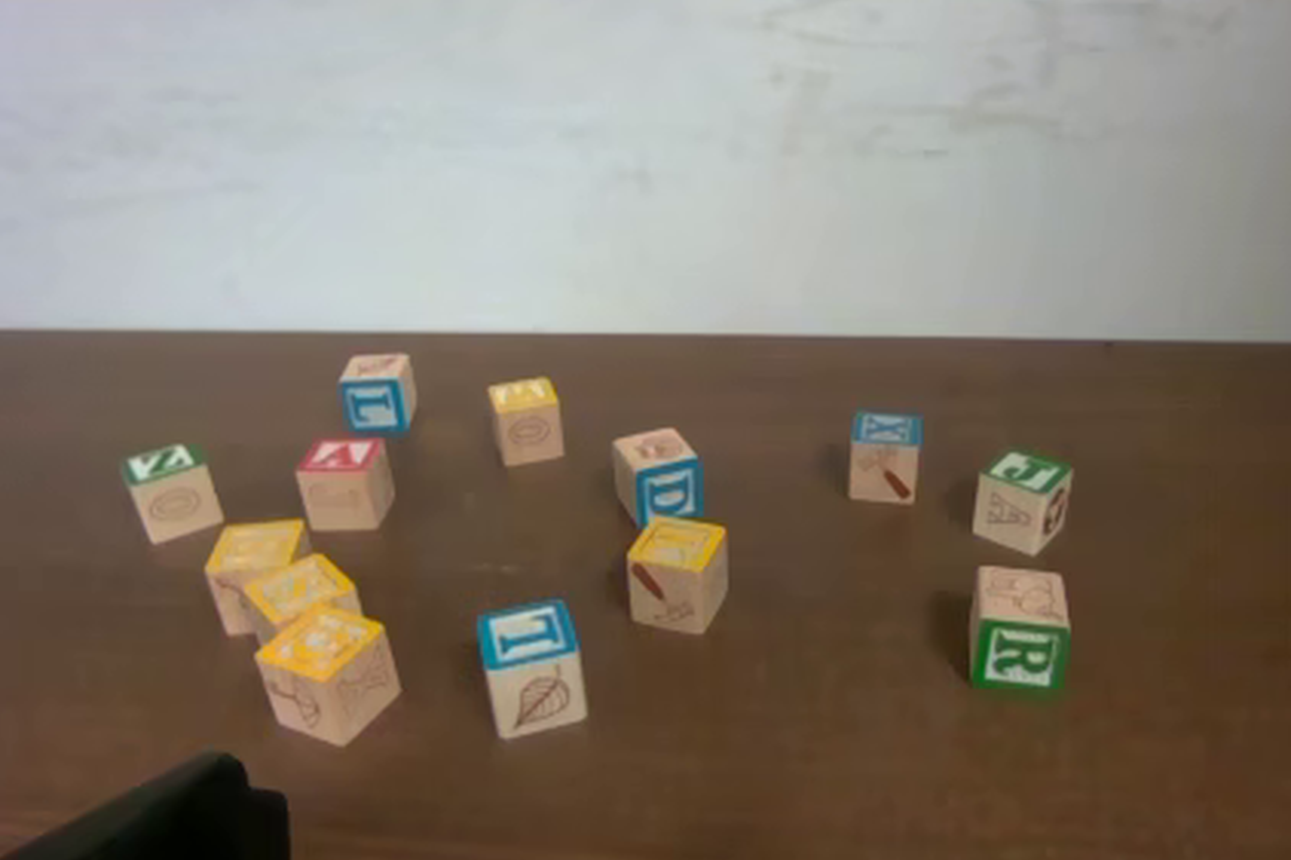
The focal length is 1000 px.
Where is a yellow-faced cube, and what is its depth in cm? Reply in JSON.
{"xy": [267, 546], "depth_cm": 37.5}
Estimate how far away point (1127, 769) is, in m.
0.32
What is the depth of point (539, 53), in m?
0.55
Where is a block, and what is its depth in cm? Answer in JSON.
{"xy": [328, 668], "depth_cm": 31.8}
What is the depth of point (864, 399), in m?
0.55
